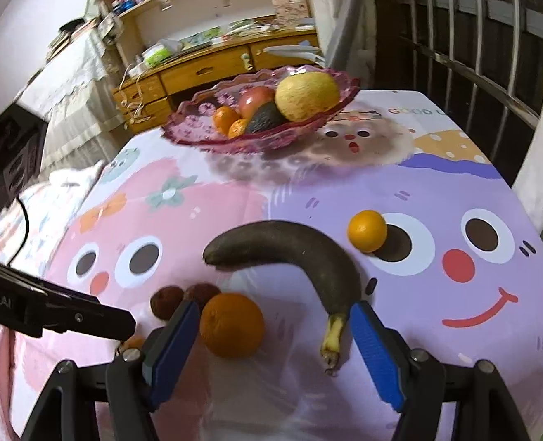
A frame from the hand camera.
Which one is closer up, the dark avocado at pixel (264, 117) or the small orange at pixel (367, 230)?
The small orange.

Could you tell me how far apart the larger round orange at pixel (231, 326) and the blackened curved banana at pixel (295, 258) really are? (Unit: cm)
~6.8 cm.

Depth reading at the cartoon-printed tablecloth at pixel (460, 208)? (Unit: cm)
~19.9 cm.

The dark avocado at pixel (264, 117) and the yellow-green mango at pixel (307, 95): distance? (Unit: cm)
~6.7 cm.

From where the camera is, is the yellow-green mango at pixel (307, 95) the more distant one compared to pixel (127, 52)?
No.

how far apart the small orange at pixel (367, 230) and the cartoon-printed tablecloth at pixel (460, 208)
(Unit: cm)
~12.0 cm.

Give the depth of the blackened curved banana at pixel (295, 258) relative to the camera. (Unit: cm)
~18.0 cm.

